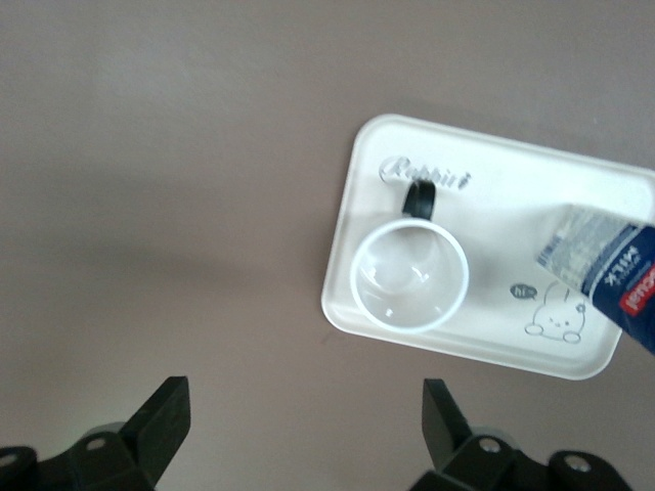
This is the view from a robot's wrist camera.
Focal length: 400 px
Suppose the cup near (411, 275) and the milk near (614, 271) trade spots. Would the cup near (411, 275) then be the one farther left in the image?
no
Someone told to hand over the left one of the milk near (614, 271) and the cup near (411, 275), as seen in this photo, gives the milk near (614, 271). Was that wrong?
yes
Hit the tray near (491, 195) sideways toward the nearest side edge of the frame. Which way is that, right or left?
right
